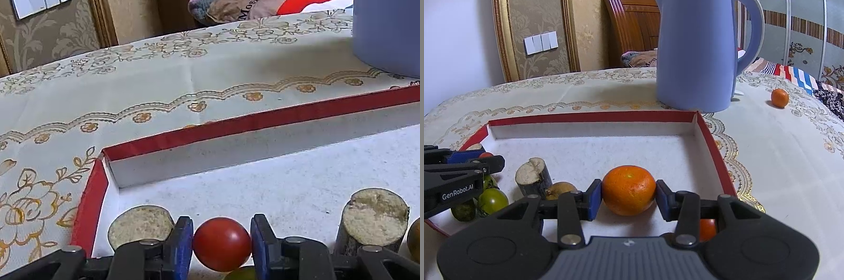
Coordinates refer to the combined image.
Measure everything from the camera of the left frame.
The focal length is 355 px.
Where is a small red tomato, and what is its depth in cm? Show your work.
Pixel: (222, 242)
Opposite edges: (199, 262), (242, 226)
Apparent span = sqrt((242 - 199)^2 + (262 - 226)^2) = 56 px
Real span: about 2.3 cm
Depth = focal length * real span / apparent span = 355 * 2.3 / 56 = 14.6 cm
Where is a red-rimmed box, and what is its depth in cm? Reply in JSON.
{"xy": [271, 114], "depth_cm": 23.5}
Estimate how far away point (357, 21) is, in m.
0.375
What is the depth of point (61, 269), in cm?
8.3
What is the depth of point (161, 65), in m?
0.427
